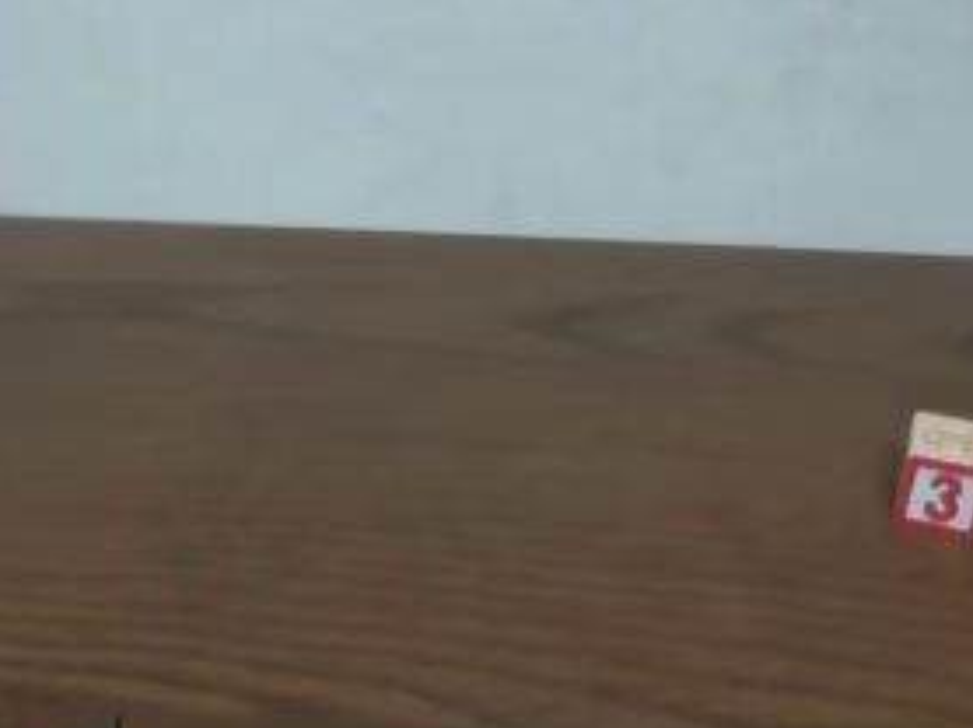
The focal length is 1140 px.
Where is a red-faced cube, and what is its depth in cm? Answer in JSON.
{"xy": [953, 446], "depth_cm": 39.8}
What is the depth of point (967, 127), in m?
0.574
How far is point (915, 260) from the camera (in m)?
0.605
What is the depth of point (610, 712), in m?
0.328
